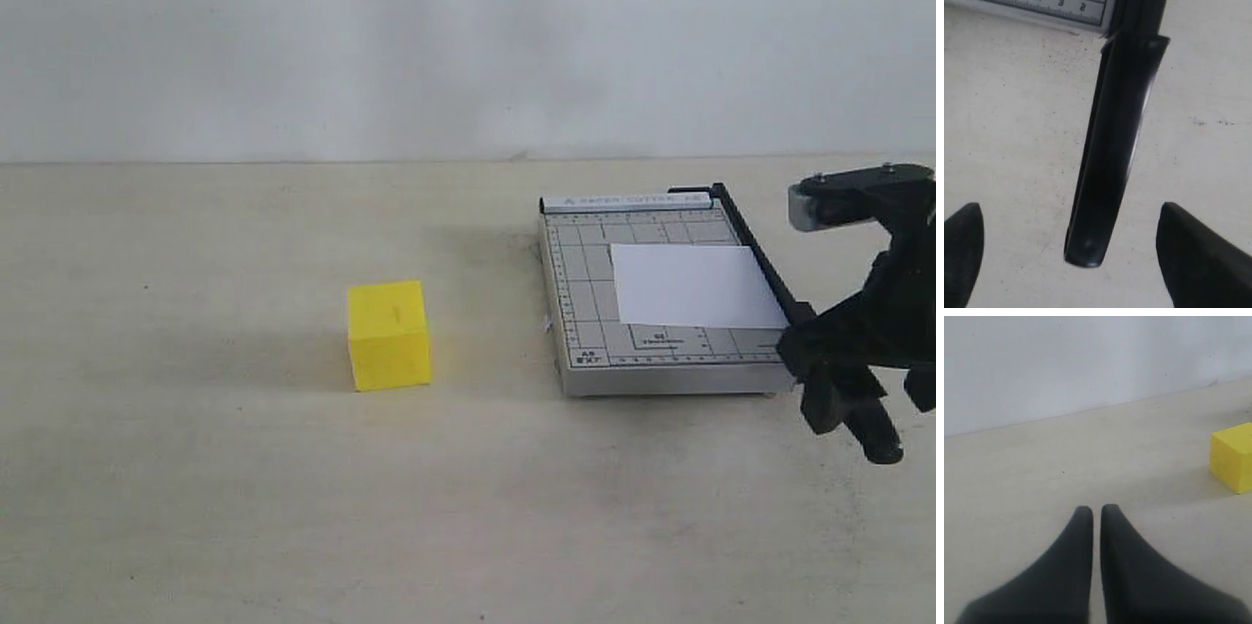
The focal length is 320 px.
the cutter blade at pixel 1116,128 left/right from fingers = 17mm to the right.
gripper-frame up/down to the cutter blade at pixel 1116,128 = 35mm up.
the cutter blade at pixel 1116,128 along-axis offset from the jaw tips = 10mm.
